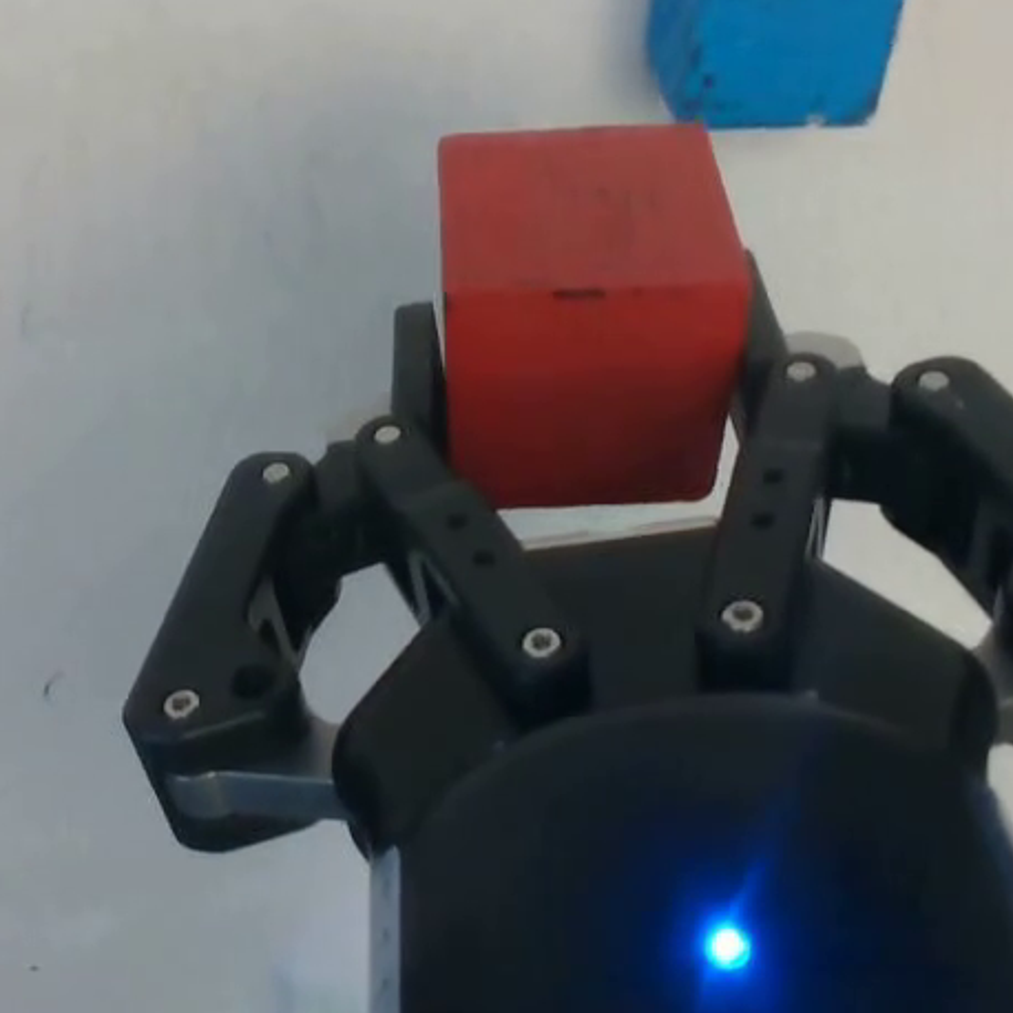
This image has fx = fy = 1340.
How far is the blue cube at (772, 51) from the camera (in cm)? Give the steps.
Physical size ~ 6.4 cm
Endpoints: (646, 51), (890, 51)
Size in pixels = 890 - 646 = 244 px
Distance = focal length * physical size / size in pixels = 1340 * 6.4 / 244 = 35.1 cm
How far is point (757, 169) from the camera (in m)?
0.400
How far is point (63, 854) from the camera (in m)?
0.612
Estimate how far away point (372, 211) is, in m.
0.402
